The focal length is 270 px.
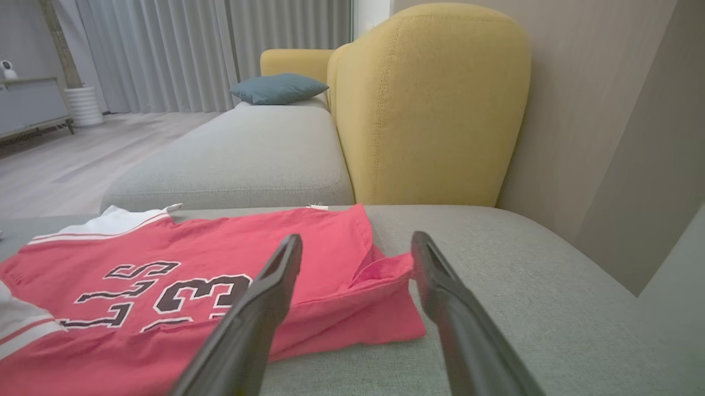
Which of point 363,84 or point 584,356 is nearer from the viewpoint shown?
point 584,356

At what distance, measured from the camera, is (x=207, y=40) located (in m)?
3.028

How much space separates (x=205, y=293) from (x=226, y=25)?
3779 mm

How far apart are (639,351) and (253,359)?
1.063 ft

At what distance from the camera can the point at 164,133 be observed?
240.2 cm

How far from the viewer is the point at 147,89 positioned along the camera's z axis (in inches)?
125.63

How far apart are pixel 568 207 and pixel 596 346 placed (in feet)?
0.999

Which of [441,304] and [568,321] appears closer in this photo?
[441,304]

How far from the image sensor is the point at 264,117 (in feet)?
3.608

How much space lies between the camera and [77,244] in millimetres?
306

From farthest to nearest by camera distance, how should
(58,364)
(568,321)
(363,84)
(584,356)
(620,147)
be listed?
(363,84), (620,147), (568,321), (584,356), (58,364)

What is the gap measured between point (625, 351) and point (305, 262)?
30.3 cm

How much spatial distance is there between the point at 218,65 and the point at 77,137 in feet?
5.428

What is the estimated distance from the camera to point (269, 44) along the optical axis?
3146 millimetres

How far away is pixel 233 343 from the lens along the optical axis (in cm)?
6.6

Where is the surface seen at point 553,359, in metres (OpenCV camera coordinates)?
(0.161, 0.112, 0.212)

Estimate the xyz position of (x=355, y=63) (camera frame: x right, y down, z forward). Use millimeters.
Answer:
(6, -381, 655)

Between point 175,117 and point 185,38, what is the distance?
90.1cm

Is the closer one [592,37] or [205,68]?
[592,37]

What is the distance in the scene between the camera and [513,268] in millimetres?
310

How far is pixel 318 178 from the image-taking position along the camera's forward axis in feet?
2.056

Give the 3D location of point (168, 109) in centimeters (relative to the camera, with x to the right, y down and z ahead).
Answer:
(-229.5, -138.0, 332.8)

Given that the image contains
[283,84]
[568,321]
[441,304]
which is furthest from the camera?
[283,84]
